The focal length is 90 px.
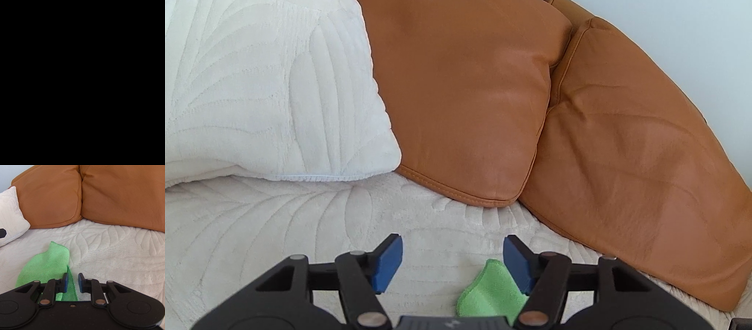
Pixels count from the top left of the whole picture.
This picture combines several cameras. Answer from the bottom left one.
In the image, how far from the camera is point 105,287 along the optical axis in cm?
8.8

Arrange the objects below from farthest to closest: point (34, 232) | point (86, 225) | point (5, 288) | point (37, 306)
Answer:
1. point (34, 232)
2. point (86, 225)
3. point (5, 288)
4. point (37, 306)

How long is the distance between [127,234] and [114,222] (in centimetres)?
6.5

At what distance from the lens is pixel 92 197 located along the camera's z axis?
0.995 feet

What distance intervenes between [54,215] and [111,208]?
19.7cm

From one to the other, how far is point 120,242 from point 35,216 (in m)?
0.321

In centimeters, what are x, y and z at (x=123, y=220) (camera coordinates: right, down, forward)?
(12.9, -8.5, 27.2)

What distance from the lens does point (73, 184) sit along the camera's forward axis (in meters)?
0.312

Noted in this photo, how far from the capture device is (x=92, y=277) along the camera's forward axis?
0.161m

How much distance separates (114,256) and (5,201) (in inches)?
18.50

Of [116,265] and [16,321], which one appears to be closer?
[16,321]

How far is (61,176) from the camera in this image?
306mm

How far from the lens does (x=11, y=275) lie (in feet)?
0.612

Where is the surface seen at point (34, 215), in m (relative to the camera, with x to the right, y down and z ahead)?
(-0.193, -0.131, 0.334)

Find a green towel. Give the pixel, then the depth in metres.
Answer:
[49, 264], 0.179 metres

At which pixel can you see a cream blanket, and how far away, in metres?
[113, 254], 0.203 metres

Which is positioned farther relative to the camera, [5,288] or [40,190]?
[40,190]

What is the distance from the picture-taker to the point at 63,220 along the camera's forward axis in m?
0.315

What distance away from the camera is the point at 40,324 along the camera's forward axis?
0.033 m
